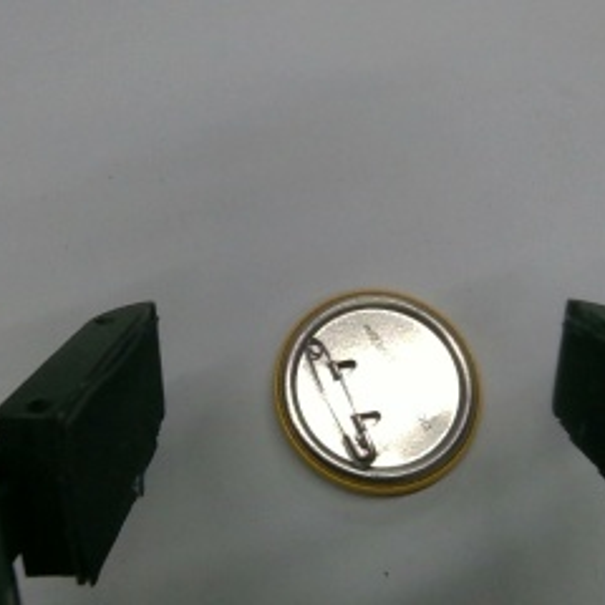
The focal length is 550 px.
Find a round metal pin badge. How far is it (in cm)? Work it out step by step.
Location: (376, 381)
Endpoints: (285, 345), (470, 438)
Apparent span = sqrt((470 - 285)^2 + (438 - 345)^2) = 207 px
Physical span ≈ 4.3 cm
Depth = focal length * physical span / apparent span = 550 * 4.3 / 207 = 11.4 cm
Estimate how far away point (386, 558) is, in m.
0.108
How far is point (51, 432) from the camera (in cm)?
6.1
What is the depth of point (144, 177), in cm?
14.2
